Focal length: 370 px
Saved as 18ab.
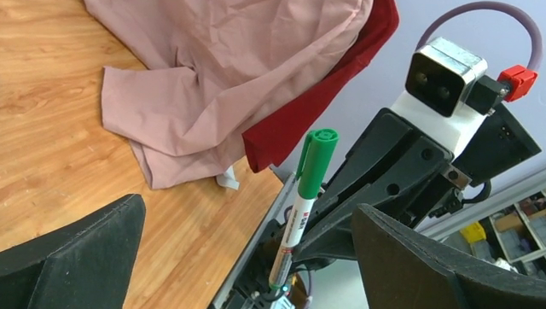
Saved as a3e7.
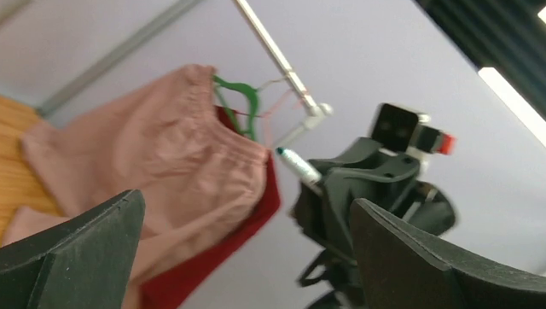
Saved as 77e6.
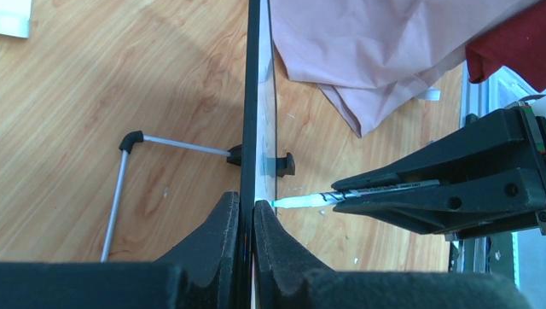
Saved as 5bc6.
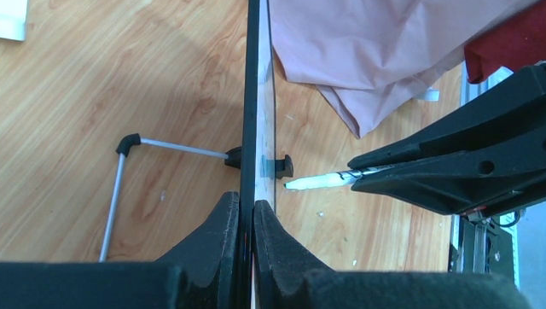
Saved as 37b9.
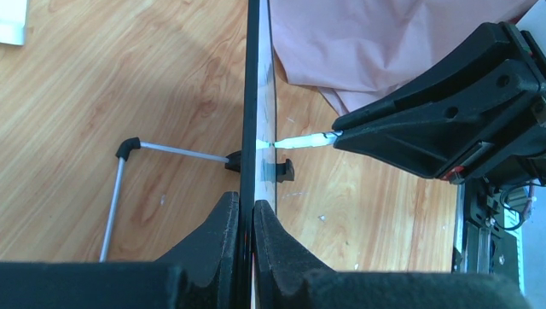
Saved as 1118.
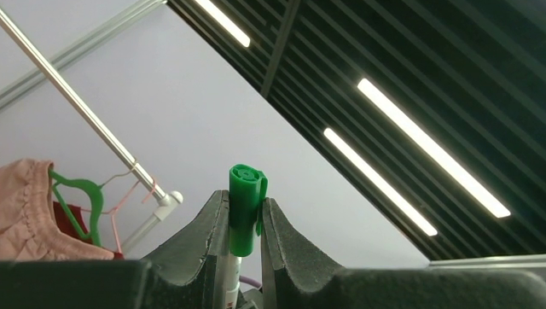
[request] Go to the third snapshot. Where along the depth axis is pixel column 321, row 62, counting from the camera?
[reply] About 477 millimetres
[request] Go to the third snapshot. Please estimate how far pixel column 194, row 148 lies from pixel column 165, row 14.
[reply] About 160 millimetres
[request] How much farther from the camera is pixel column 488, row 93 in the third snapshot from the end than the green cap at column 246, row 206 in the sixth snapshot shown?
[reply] 103 millimetres
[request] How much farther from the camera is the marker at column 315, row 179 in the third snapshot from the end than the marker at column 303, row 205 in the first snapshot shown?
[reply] 61 millimetres
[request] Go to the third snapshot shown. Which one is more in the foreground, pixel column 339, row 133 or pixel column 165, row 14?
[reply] Pixel column 165, row 14
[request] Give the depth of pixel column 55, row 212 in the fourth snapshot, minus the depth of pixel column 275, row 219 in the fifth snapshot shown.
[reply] 160 millimetres
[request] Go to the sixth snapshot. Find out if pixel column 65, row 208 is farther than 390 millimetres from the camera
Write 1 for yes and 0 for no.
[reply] 1
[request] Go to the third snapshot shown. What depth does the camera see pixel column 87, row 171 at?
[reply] About 297 millimetres
